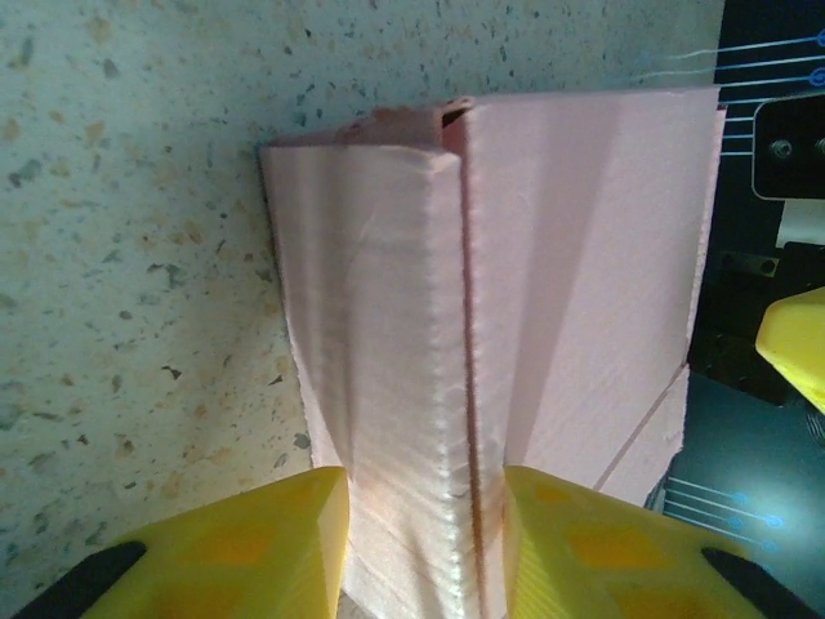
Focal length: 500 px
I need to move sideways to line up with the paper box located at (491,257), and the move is 1.0 centimeters right.
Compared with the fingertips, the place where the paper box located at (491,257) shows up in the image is higher.
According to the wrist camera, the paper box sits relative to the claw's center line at 4.6 centimeters up.
